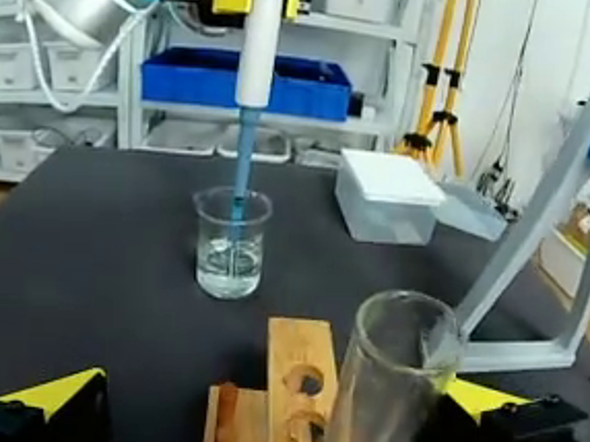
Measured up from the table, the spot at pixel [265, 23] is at 23.3 cm.
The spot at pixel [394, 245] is 0.0 cm above the table.
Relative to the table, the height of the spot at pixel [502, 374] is 0.0 cm.
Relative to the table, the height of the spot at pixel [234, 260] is 4.3 cm.
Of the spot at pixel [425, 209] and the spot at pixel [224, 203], the spot at pixel [425, 209] is lower.
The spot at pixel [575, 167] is 19.1 cm above the table.
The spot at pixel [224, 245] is 5.9 cm above the table.
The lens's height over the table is 25.5 cm.
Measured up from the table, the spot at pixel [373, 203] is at 5.0 cm.
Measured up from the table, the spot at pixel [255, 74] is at 19.3 cm.
